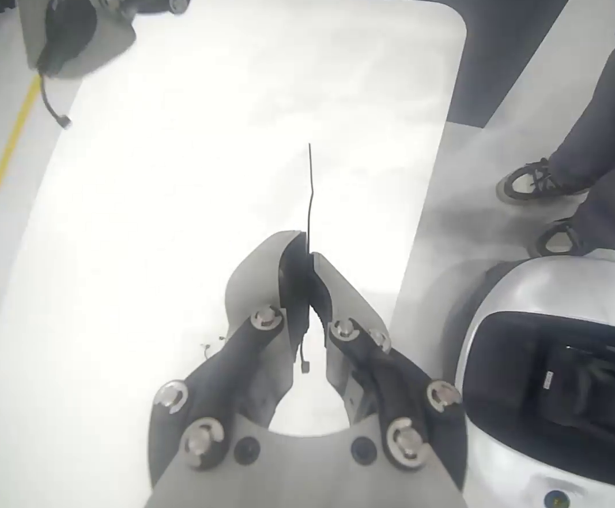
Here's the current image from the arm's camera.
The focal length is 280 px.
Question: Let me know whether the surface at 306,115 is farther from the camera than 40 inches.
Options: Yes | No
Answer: No

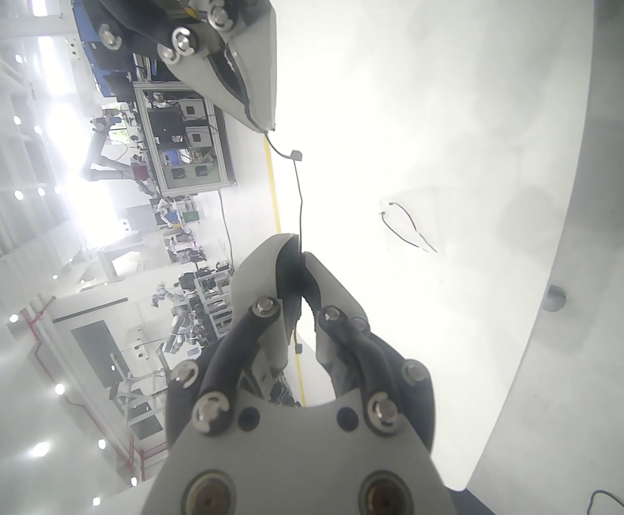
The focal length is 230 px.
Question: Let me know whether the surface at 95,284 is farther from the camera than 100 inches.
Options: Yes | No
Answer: Yes

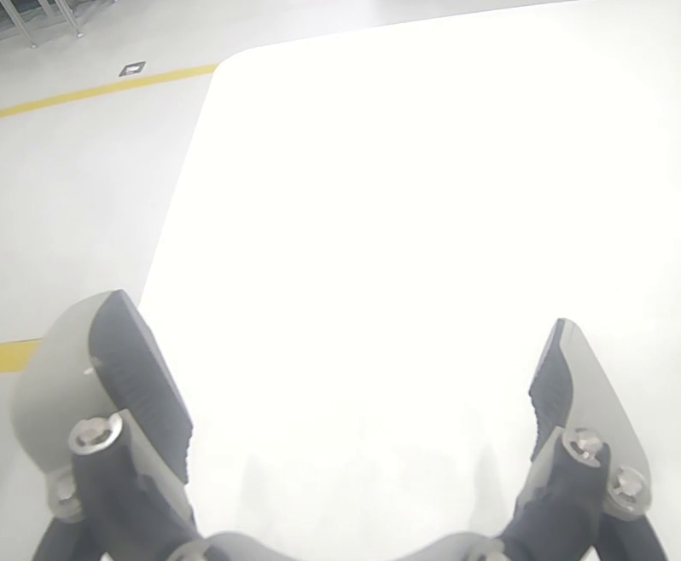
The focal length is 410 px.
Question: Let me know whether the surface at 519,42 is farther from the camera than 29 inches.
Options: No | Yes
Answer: No

